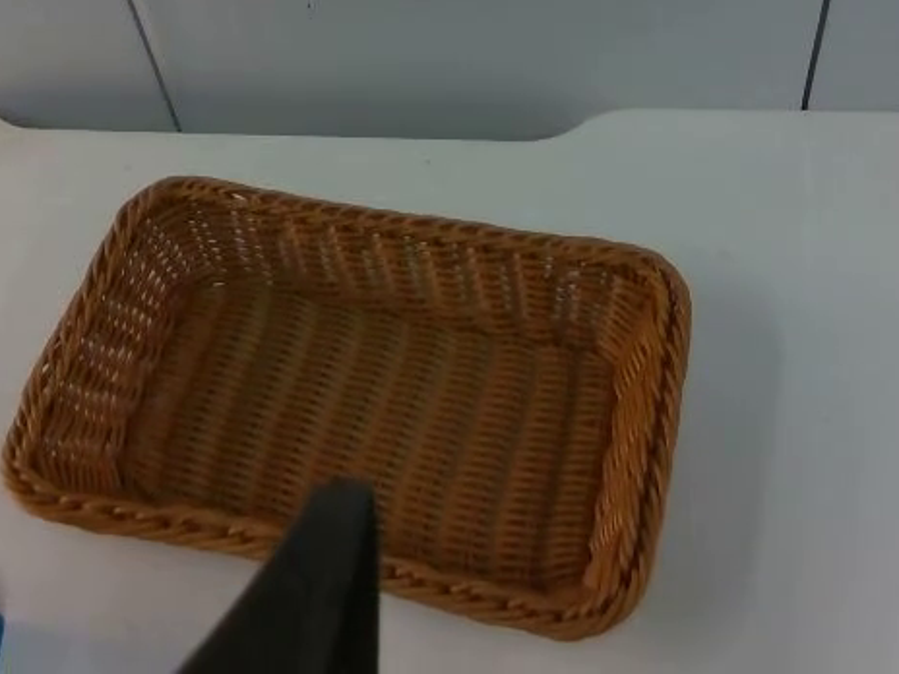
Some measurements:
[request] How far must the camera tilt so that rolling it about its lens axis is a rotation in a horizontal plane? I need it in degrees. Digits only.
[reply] 37
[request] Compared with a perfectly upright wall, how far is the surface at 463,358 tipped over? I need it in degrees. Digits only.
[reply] 90
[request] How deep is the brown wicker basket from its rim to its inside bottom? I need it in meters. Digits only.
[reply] 0.06
